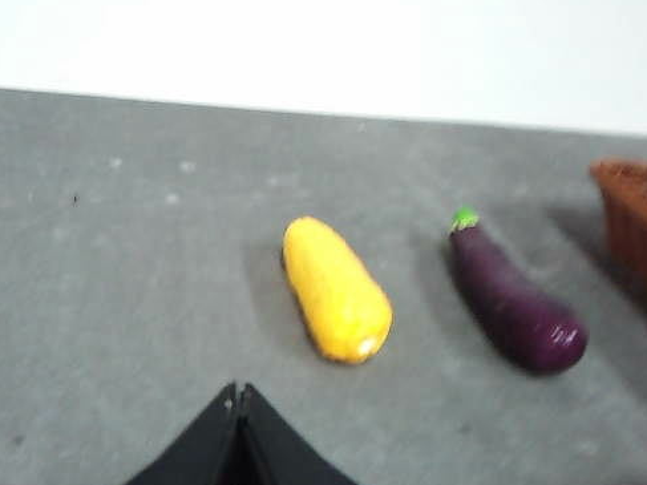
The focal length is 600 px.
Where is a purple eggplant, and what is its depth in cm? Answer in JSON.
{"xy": [530, 327], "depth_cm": 34.5}
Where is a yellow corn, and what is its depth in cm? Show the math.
Pixel: (348, 311)
Opposite edges: (300, 304), (367, 271)
Size in the image = √((367 - 300)² + (304 - 271)²) = 75 px
Actual size ≈ 4.5 cm
Distance = focal length × actual size / size in the image = 600 × 4.5 / 75 = 36.0 cm
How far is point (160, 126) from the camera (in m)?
0.635
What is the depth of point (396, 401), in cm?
32.2
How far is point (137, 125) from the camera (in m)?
0.631
